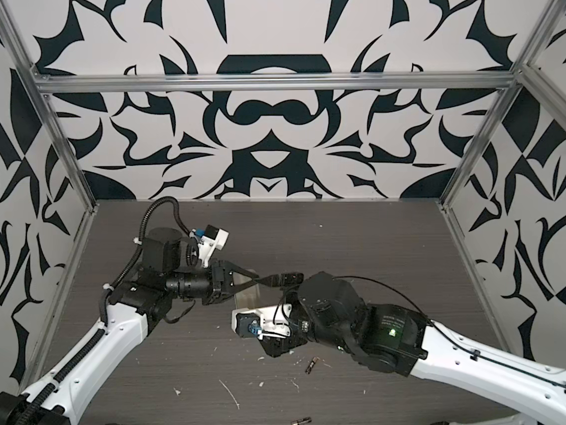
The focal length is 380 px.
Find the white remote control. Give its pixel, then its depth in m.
(250, 298), 0.710 m
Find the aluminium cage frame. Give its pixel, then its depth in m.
(510, 79), 0.935 m
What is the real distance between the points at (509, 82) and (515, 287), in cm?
51.5
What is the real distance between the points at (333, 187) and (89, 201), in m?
0.802
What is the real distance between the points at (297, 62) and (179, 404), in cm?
85.7
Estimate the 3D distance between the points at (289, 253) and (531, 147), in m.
0.653
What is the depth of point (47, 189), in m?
1.037
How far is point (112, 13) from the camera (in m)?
0.835
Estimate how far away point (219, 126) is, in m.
1.068
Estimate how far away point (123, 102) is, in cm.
100.3
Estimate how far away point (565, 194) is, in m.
0.818
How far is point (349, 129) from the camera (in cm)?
107.8
